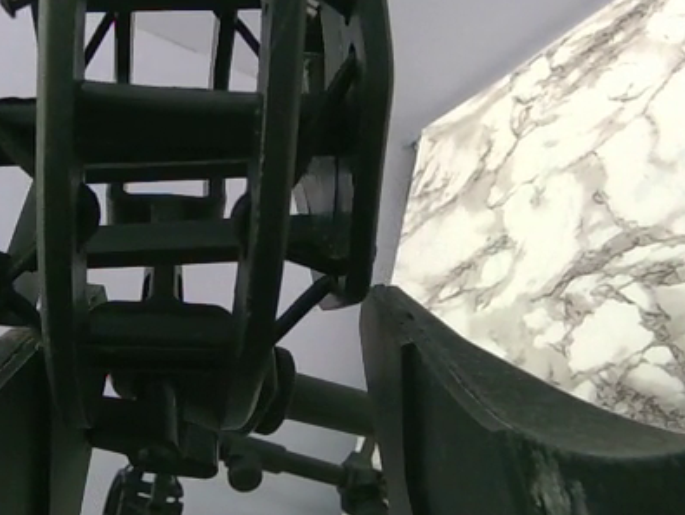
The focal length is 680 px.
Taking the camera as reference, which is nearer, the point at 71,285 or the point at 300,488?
the point at 71,285

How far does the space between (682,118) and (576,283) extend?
0.375 feet

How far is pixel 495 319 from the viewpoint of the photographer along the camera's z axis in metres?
0.505

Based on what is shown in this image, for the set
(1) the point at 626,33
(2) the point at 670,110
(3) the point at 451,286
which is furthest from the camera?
(3) the point at 451,286

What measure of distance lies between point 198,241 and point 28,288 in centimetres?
2.7

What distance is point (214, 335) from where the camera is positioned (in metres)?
0.099

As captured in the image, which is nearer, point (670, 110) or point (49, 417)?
point (49, 417)

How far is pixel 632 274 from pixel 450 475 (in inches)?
14.13

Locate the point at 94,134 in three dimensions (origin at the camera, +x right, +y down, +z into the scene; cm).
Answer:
(-2.9, -1.5, 7.7)

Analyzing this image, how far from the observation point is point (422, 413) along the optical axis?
96 millimetres

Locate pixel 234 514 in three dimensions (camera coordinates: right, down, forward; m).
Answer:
(-0.095, 0.224, 0.601)

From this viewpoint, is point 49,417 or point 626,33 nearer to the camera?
point 49,417

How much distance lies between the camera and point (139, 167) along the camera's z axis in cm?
8.8

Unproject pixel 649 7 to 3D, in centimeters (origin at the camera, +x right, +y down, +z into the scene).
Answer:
(20.6, -16.8, 47.1)

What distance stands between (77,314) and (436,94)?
24.69 inches

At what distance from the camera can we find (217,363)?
0.343 ft

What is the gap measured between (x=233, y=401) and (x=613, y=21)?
0.490 metres

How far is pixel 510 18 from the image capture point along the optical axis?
0.559m

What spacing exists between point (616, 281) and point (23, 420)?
1.262 ft

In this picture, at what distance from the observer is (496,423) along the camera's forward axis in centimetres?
7.7

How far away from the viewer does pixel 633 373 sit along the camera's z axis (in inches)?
15.14

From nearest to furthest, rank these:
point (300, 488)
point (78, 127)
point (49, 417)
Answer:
1. point (78, 127)
2. point (49, 417)
3. point (300, 488)

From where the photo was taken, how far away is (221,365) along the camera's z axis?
0.342 feet
